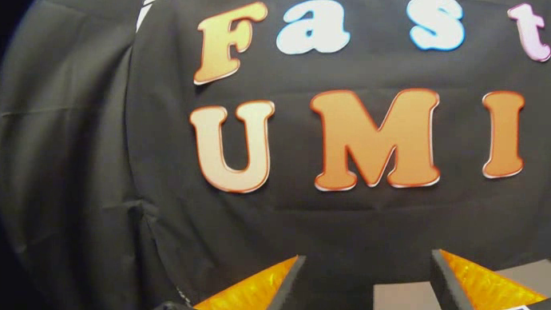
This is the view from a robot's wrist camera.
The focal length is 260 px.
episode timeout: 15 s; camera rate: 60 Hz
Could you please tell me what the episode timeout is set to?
15 s

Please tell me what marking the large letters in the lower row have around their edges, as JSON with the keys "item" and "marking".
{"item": "lower row of letters", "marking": "a contrasting outline around the edges"}

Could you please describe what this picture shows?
Colourful letters are arranged in two rows on a dark, creased backdrop, with the two orange-and-black fingers of a gripper at the bottom edge.

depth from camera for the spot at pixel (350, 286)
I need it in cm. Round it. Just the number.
74

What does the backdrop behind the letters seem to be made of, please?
It seems to be made of fabric.

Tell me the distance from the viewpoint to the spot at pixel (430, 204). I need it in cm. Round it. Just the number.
64

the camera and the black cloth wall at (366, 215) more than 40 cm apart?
yes

